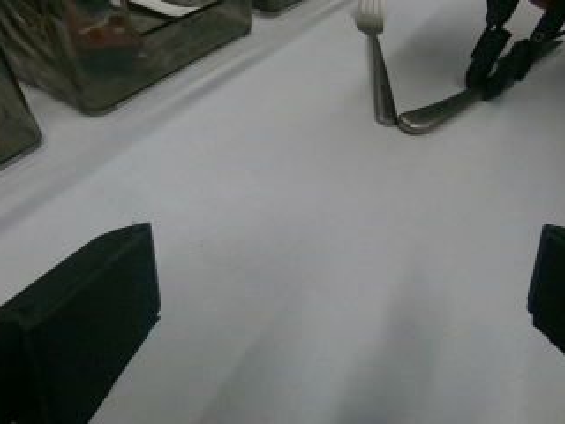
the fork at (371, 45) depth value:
0.298 m
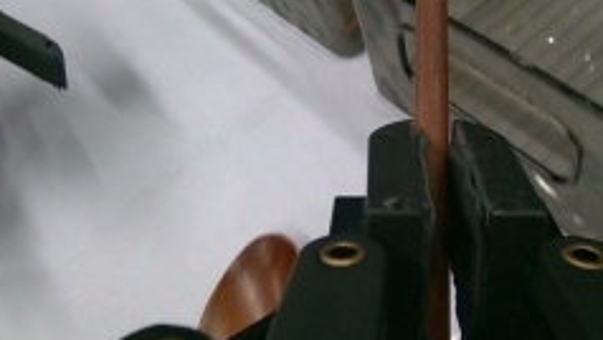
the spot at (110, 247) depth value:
0.264 m
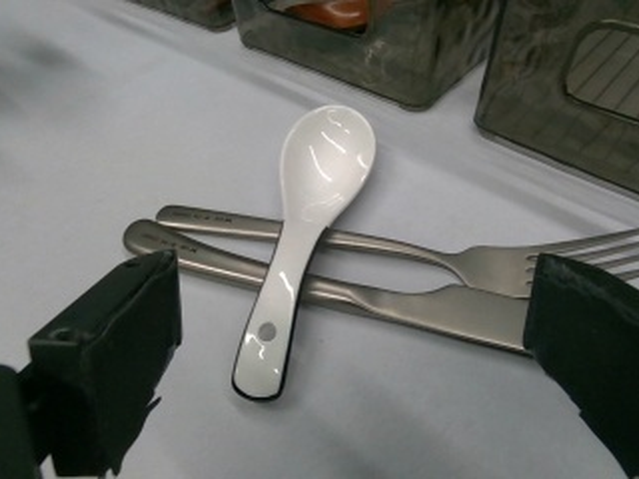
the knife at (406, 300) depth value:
0.156 m
